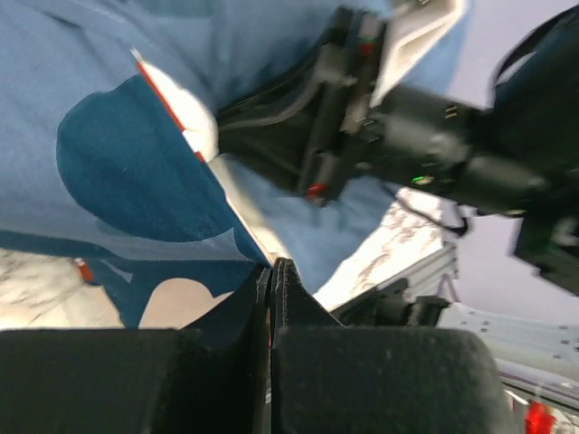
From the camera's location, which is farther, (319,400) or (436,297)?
(436,297)

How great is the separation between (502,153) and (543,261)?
66 millimetres

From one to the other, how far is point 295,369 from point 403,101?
179 mm

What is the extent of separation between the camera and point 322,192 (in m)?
0.216

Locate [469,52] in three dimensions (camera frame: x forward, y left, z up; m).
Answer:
(0.696, -0.351, 0.335)

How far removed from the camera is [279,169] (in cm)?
22.3

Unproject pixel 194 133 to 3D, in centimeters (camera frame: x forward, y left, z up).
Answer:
(19.5, 5.4, 4.9)

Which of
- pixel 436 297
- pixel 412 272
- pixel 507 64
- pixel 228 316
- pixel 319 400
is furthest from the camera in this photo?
pixel 412 272

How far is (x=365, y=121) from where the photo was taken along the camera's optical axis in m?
0.166

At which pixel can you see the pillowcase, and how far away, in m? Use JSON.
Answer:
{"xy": [136, 181], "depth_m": 0.153}

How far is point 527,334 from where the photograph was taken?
41.2 centimetres

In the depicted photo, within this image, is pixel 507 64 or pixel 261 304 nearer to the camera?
pixel 261 304

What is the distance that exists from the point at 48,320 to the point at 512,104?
38.4cm

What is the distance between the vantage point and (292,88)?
19.6cm

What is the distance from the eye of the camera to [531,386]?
714 millimetres

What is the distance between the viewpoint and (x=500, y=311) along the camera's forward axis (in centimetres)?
78.3

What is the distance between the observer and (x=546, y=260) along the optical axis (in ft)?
0.626

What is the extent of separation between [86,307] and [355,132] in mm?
309
